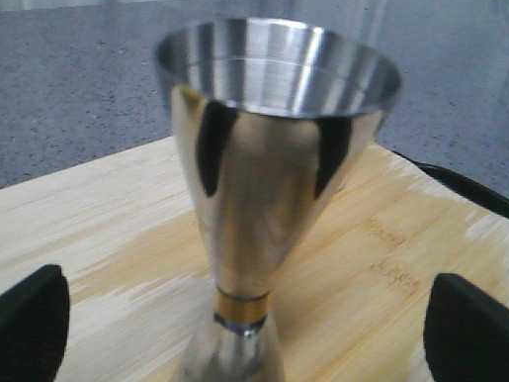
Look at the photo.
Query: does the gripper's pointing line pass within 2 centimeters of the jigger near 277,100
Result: no
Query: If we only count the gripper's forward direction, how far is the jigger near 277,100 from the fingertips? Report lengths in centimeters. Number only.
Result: 1.1
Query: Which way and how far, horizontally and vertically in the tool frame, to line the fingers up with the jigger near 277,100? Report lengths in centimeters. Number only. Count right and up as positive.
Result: 0.6, 4.6
